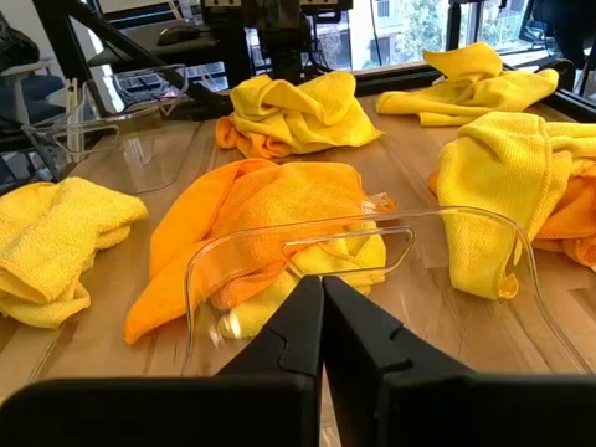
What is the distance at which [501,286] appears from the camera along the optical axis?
0.959 ft

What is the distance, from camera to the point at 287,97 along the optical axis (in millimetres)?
557

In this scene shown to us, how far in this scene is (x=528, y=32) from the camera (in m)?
3.16

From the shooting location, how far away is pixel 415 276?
335 millimetres

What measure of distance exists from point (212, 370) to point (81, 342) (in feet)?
0.40

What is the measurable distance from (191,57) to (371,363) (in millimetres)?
1151

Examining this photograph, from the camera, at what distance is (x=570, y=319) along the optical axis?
0.922 ft

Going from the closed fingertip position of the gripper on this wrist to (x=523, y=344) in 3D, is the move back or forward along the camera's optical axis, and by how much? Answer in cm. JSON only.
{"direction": "forward", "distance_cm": 15.9}

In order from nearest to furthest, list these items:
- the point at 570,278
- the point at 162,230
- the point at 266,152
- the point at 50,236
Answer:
the point at 570,278
the point at 50,236
the point at 162,230
the point at 266,152

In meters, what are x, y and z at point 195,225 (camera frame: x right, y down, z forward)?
(-0.102, 0.002, 0.397)

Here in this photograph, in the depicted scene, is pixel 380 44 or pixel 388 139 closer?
pixel 388 139

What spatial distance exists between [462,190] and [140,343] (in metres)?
0.28

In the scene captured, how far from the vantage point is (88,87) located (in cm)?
70.6

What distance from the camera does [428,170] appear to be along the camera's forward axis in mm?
478

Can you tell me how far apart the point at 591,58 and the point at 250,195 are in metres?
3.48

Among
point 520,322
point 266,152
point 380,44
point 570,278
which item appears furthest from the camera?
point 380,44

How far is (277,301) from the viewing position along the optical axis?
29.9cm

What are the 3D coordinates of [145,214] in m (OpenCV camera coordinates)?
(-0.173, -0.011, 0.451)

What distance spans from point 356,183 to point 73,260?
10.80 inches

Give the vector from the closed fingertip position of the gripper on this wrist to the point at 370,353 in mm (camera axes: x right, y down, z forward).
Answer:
(4, 2, -44)

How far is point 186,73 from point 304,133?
0.30m

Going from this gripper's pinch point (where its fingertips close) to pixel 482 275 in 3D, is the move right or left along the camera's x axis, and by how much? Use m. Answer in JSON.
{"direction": "right", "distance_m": 0.126}

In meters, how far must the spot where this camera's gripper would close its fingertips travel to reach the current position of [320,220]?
0.24

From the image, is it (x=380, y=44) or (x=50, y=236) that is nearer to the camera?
(x=50, y=236)

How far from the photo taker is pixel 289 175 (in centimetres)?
38.9

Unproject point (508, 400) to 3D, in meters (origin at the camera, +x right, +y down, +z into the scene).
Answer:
(0.018, 0.015, 0.035)

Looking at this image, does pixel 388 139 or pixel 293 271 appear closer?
pixel 293 271
